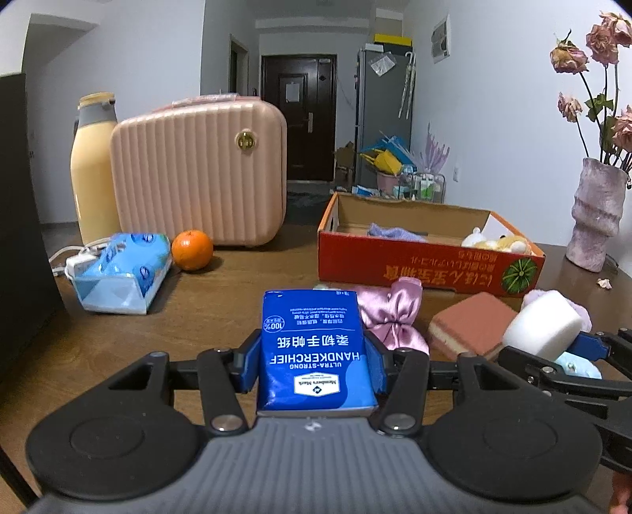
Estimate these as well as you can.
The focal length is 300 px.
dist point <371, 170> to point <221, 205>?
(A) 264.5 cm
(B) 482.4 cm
A
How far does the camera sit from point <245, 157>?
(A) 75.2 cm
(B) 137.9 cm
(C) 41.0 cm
C
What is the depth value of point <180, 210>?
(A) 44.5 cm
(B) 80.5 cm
A
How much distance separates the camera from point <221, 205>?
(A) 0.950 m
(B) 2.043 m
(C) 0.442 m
C
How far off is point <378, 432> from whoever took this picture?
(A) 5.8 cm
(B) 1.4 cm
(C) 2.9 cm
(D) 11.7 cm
A
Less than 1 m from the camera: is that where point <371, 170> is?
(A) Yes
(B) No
B
